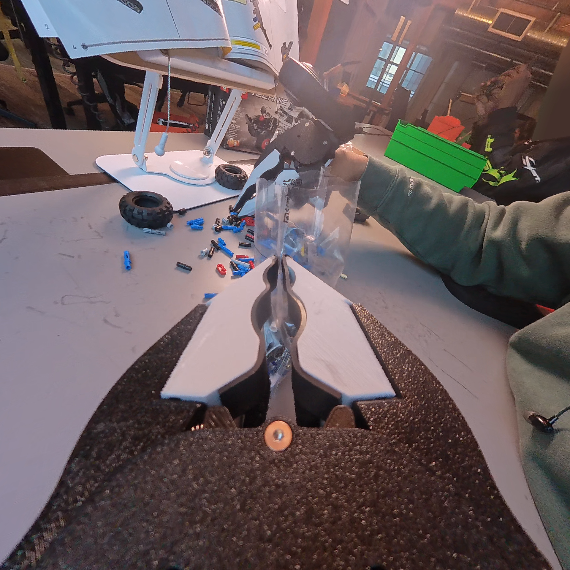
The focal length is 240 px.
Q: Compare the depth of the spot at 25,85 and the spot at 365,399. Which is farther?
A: the spot at 25,85
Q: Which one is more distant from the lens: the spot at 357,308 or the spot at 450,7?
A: the spot at 450,7
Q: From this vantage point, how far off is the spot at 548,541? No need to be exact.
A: 18 cm
